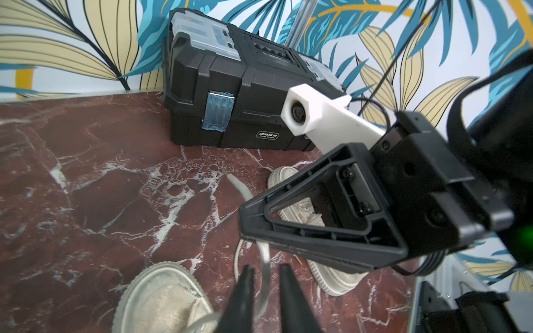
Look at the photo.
Give three numbers, x, y, z, in cm: the position of the shoe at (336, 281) relative to the camera, with axes x forward, y right, z down. -> (31.5, 11.9, 18.3)
